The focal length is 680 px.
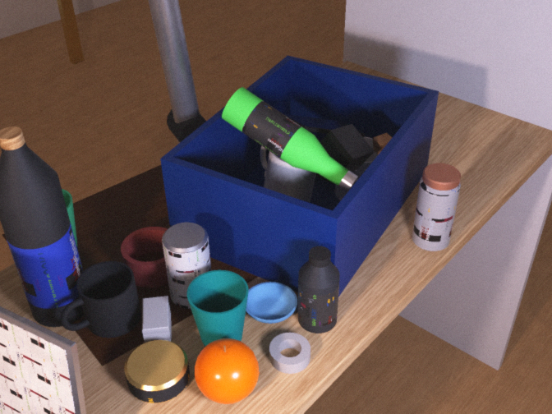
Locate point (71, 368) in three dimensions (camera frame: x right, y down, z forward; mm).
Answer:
(-218, 172, 717)

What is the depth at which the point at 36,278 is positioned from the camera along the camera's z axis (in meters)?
0.93

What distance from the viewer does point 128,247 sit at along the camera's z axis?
1078mm

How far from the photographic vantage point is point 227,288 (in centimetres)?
96.9

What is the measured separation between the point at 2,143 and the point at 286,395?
0.49m

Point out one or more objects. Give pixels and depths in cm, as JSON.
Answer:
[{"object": "can", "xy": [157, 371], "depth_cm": 89.0}, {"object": "cup", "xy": [218, 299], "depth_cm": 98.0}]

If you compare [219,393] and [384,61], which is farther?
[384,61]

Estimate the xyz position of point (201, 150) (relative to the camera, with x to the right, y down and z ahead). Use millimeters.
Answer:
(-122, -92, 1112)

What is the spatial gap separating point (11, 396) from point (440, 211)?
66.6 cm

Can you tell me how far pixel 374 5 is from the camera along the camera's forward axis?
1533mm

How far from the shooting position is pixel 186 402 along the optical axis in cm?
89.3

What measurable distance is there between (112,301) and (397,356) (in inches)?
44.75

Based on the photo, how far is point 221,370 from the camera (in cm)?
84.6

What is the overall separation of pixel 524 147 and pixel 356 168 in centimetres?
41.4

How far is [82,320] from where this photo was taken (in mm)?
1006

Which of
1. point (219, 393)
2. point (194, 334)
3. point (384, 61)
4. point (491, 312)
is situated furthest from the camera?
point (491, 312)

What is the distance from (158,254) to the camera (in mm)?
1120

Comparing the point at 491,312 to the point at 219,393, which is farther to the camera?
the point at 491,312
